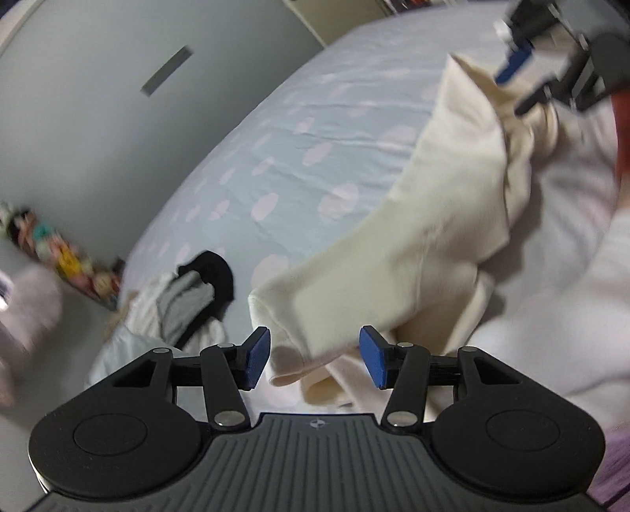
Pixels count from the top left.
Of the two, pixel (x=404, y=18) and the bed at pixel (x=276, y=150), which one is farther back?
Answer: Pixel (x=404, y=18) sits farther back.
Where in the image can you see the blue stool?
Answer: I don't see the blue stool anywhere in the frame.
